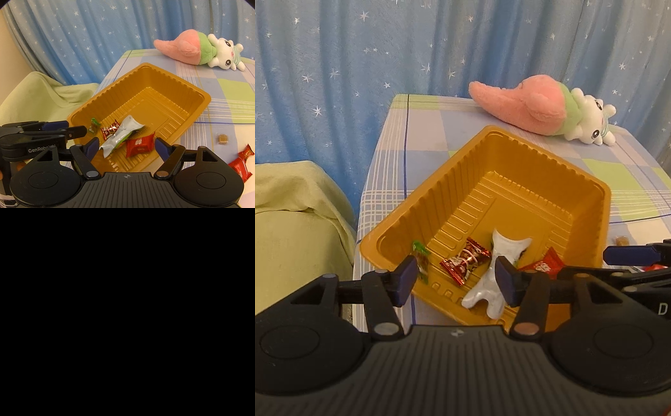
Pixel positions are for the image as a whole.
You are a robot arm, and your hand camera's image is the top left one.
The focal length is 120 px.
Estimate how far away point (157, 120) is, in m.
0.274
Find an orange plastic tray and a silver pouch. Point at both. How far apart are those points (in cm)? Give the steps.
Orange plastic tray: at (188, 90), depth ≈ 23.4 cm
Silver pouch: at (122, 134), depth ≈ 24.9 cm
Gap across the image ≈ 17.1 cm
Depth gap = 24.9 − 23.4 = 1.5 cm
Distance = √(gap across the image² + depth gap²) = √(17.1² + 1.5²) = 17.2 cm
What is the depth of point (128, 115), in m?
0.308
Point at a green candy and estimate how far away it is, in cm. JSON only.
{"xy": [94, 126], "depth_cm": 29.2}
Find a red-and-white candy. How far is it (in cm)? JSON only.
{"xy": [110, 130], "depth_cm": 27.4}
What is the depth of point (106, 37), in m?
0.614
